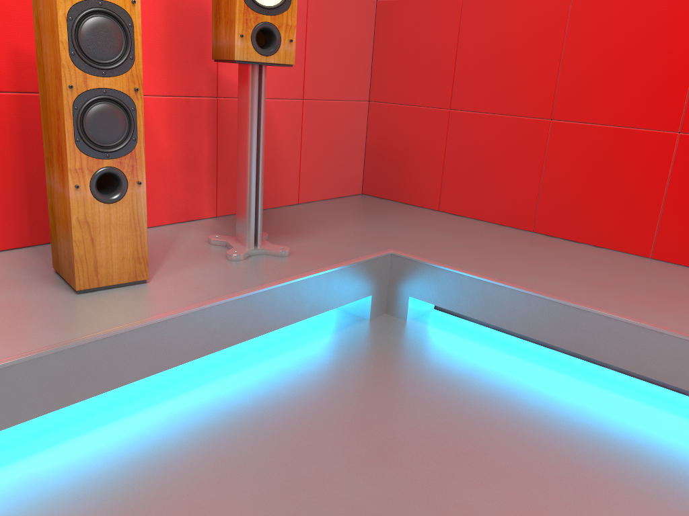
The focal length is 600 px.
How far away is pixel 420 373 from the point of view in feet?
6.11

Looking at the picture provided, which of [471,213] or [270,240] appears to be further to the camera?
[471,213]

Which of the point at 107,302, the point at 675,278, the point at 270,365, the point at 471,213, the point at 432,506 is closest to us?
the point at 432,506

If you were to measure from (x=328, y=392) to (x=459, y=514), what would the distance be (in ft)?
1.82

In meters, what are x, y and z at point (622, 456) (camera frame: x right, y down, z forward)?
(0.70, 0.50, 1.51)

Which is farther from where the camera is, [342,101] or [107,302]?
[342,101]

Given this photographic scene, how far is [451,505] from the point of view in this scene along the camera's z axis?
4.22 ft

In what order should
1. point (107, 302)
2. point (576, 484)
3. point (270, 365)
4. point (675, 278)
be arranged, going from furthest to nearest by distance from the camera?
1. point (675, 278)
2. point (270, 365)
3. point (107, 302)
4. point (576, 484)

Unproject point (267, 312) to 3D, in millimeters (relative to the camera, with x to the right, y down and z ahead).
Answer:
(-233, 164, 1805)

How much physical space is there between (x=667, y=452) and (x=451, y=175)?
1.69m

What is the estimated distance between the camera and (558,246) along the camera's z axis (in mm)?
2486

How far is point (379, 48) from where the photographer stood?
3062 millimetres

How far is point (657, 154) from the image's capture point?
7.61 feet

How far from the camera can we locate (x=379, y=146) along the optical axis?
3177 mm

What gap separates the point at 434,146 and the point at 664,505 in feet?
6.50

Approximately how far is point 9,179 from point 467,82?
1.95 metres

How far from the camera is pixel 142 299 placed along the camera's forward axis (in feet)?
5.35

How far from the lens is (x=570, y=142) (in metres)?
2.53

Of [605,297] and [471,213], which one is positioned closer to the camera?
[605,297]

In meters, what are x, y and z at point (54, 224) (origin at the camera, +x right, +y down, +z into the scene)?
(-0.83, -0.10, 1.70)

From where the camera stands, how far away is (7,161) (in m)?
1.89

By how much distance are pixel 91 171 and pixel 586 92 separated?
1931mm

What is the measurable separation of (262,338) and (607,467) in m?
1.11
